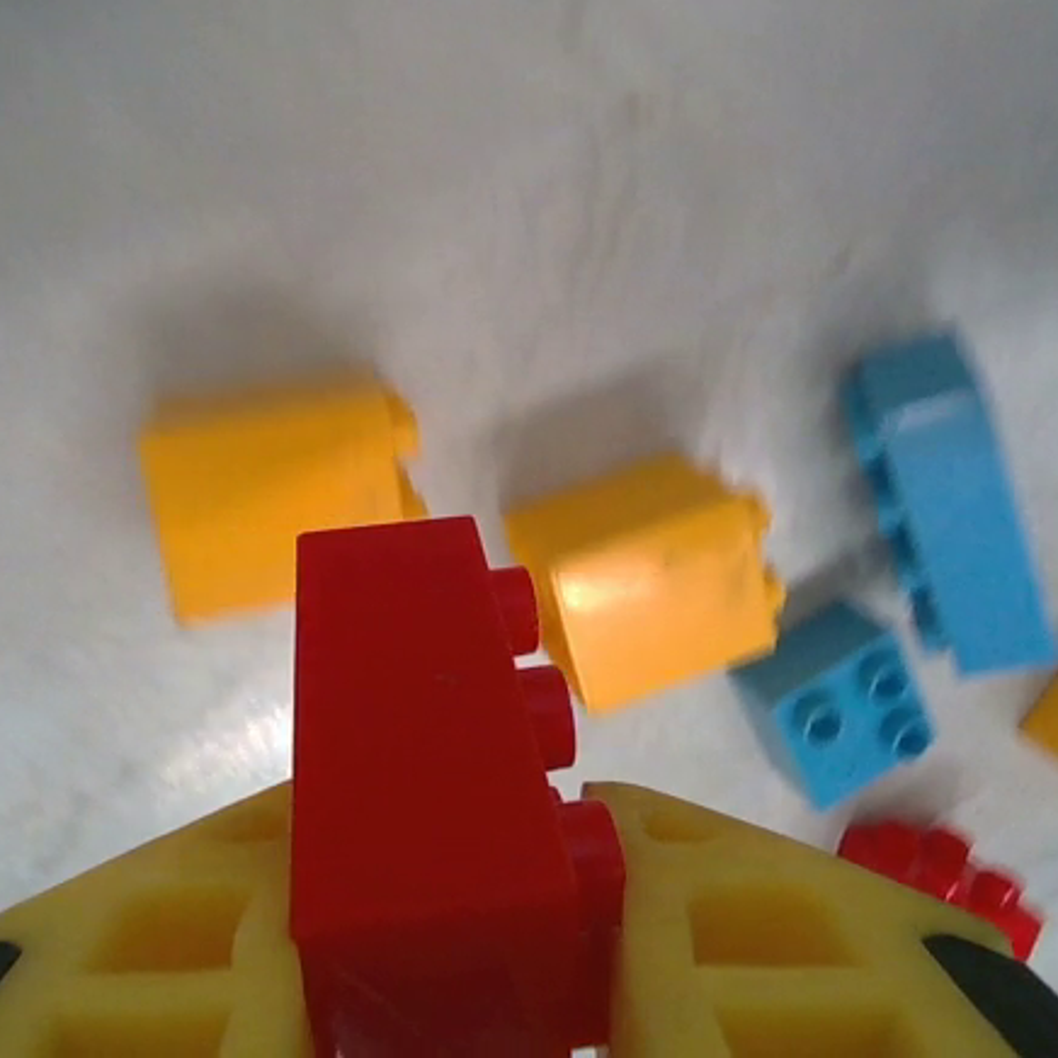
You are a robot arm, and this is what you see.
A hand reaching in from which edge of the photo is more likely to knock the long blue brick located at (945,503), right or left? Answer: right
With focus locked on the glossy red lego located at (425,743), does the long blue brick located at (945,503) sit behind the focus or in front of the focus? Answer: behind the focus
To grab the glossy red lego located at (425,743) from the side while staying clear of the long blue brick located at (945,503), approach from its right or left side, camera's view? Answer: left
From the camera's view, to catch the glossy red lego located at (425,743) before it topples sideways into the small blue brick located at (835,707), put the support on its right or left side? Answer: right
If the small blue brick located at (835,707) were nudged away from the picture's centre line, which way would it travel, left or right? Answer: right
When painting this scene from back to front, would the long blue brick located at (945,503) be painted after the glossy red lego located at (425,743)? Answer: no
